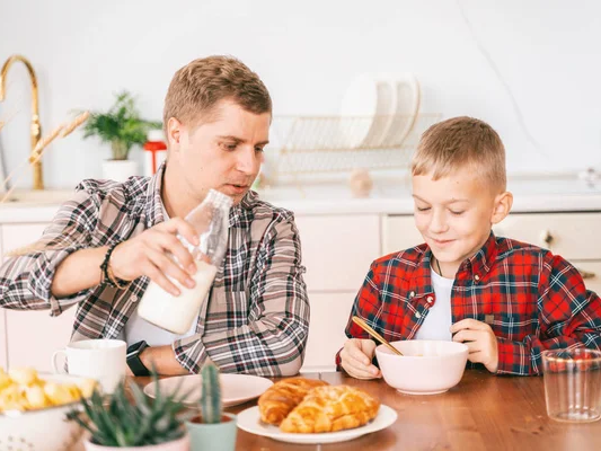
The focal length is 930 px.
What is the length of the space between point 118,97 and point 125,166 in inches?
10.6

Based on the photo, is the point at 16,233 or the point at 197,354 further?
the point at 16,233

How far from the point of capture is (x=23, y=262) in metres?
1.66

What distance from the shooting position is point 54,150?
351cm

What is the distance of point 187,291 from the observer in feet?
4.32

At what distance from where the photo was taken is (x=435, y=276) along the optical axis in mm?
1847

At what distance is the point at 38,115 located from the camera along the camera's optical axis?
3.44m

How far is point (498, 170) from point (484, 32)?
1775mm

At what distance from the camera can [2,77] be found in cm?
294

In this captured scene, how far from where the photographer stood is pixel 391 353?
152 cm

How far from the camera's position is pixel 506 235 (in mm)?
2910

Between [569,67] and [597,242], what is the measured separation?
2.79ft

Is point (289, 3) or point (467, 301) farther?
point (289, 3)

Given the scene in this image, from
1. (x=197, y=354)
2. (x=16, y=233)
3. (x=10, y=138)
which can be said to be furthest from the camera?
(x=10, y=138)

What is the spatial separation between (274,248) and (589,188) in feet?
5.19

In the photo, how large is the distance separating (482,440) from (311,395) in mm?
226

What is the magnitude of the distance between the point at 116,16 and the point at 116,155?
52 centimetres

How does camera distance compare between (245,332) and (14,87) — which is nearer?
(245,332)

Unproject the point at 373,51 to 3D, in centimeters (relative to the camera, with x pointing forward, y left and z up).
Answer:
(344, -27, 64)

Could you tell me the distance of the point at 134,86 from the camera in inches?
137

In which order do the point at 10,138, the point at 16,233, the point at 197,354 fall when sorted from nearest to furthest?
1. the point at 197,354
2. the point at 16,233
3. the point at 10,138

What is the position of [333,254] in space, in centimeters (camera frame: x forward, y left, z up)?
(294, -10, -9)

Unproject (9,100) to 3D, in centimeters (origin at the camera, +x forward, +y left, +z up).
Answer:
(347, 108, 46)
